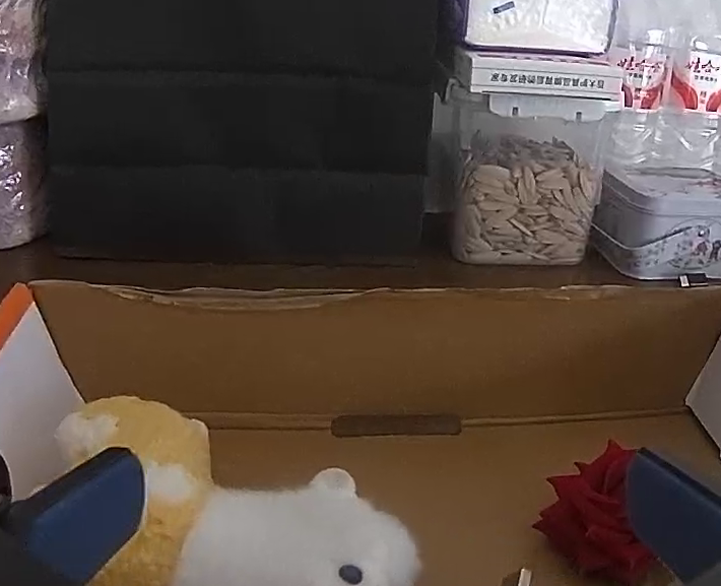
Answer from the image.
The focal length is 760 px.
**Question:** Camera distance of the spot at column 295, row 329, in meters?
**Answer:** Its depth is about 0.318 m.

**Question:** What's the distance from my viewpoint to the spot at column 512, row 106, in meters?
**Answer:** Roughly 0.446 m from the viewpoint.

**Question:** Between the spot at column 82, row 362 and the spot at column 555, row 537, which is further from where the shot was taken?
**Answer:** The spot at column 82, row 362 sits farther back.

**Question:** Can you estimate how far the spot at column 555, row 537 is from the spot at column 512, row 106, in meters?
**Answer:** Around 0.272 m.

**Question:** What's the distance to the spot at column 160, row 212 from the camera position, in meters?
**Answer:** It's about 0.496 m away.

**Question:** Guess how far the spot at column 218, row 194 is from the lens. In meters, please.
**Answer:** Its depth is about 0.492 m.

**Question:** Is the spot at column 2, row 50 less than 0.3 m out from the lens? (Y/N)
**Answer:** N

